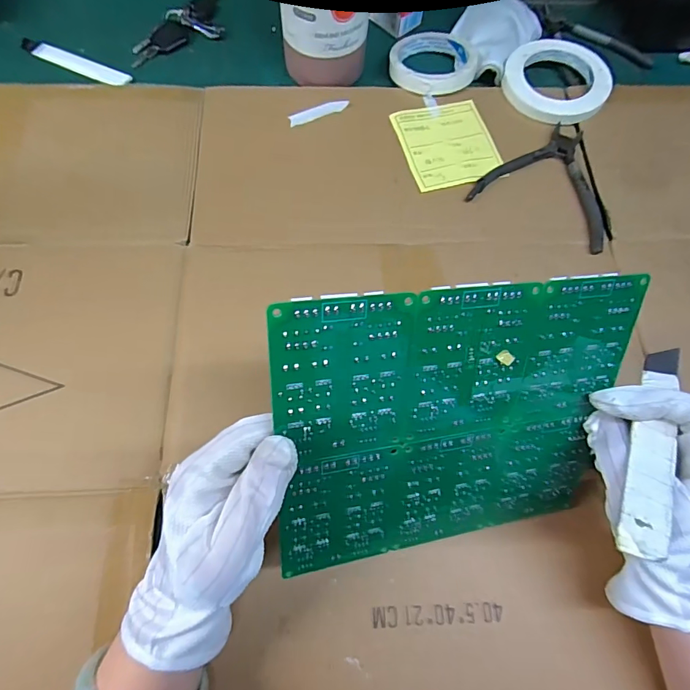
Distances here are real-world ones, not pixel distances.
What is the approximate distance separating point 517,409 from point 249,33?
51.9cm

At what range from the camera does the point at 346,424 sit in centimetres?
22.2

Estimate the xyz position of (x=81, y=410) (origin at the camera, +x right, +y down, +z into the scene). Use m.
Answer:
(-0.201, 0.050, 0.330)

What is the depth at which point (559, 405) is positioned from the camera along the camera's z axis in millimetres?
263

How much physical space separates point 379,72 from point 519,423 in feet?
1.393

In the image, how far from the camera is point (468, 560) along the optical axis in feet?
1.013

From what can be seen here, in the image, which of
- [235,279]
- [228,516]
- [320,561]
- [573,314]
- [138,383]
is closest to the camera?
[228,516]

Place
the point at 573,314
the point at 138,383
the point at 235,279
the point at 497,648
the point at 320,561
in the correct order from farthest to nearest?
the point at 235,279
the point at 138,383
the point at 497,648
the point at 320,561
the point at 573,314

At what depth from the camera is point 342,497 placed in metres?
0.245

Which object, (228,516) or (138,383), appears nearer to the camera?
(228,516)

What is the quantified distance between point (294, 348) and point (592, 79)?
48.8 centimetres

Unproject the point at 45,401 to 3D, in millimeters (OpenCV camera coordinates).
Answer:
(-229, 43, 331)

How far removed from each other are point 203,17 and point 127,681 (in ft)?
2.047

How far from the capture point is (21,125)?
1.418 feet

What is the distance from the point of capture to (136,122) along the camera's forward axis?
17.35 inches

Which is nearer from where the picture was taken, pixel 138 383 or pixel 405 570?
pixel 405 570

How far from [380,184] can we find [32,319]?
328 mm

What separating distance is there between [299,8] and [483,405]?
40.3cm

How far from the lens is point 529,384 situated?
248 mm

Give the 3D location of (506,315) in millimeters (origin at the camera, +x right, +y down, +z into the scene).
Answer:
(83, -15, 221)

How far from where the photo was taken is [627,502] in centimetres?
22.6

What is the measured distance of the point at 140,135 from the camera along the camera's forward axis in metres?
0.435

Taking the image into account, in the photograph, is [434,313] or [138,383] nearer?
[434,313]
